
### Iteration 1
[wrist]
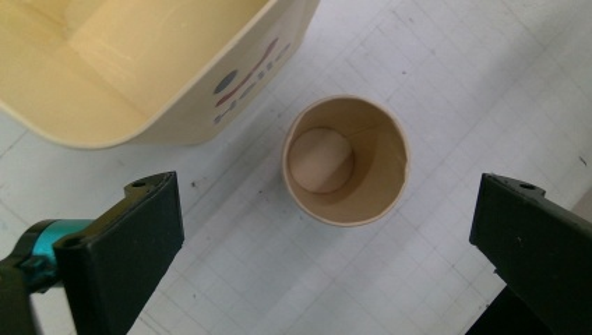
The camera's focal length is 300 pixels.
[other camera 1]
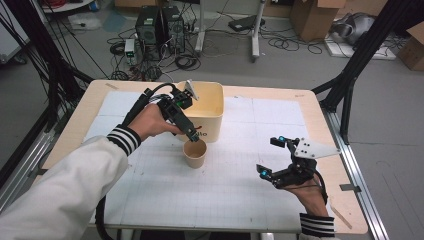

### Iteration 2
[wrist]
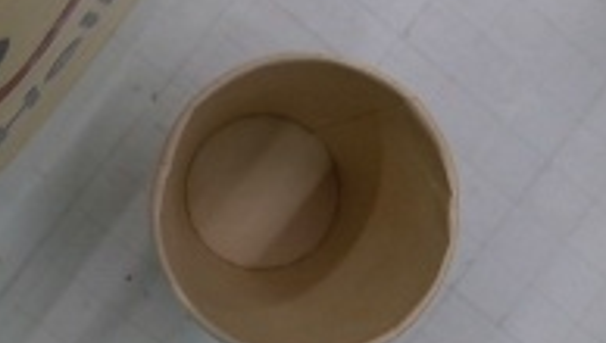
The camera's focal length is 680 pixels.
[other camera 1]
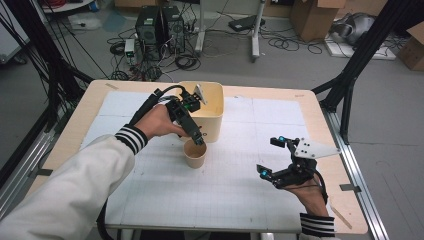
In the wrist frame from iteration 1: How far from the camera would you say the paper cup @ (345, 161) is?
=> 24.8 cm
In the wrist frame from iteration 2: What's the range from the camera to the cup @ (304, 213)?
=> 23.8 cm
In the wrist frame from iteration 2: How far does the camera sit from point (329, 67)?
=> 16.2 cm
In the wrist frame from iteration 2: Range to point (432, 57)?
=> 25.0 cm
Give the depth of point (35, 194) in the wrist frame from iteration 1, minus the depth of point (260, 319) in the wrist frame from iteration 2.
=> 4.3 cm
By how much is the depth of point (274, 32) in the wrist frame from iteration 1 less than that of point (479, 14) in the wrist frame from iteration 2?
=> 11.9 cm
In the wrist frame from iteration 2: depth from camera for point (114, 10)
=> 19.7 cm
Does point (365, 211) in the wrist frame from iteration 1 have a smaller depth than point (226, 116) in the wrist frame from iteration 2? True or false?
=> true
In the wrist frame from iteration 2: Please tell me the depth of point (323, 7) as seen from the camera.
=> 24.1 cm
